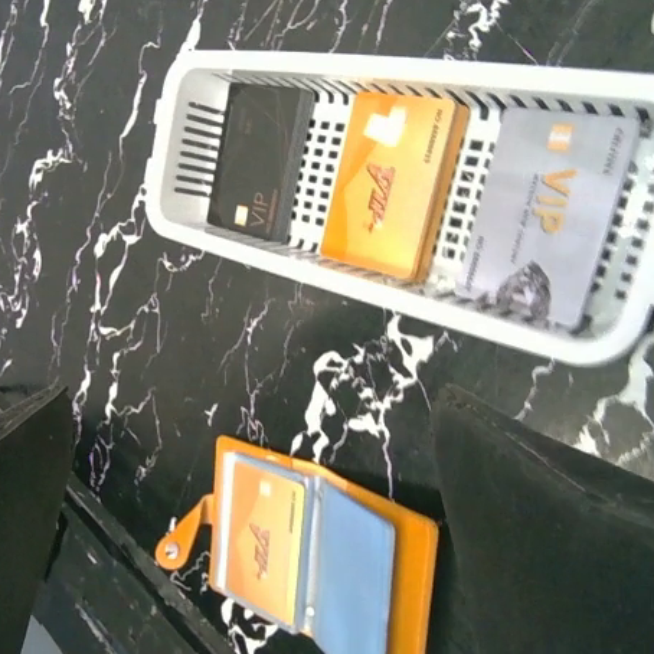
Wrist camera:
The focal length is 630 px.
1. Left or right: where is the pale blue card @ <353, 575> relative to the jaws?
right
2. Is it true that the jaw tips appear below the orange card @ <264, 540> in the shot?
no
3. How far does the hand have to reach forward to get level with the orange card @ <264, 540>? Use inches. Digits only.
2.1
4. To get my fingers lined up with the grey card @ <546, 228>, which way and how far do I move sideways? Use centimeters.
right by 12.6
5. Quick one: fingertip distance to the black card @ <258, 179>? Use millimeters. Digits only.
235
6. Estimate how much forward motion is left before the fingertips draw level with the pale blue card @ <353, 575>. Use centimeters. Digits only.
2.2
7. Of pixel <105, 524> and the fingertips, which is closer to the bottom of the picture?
pixel <105, 524>
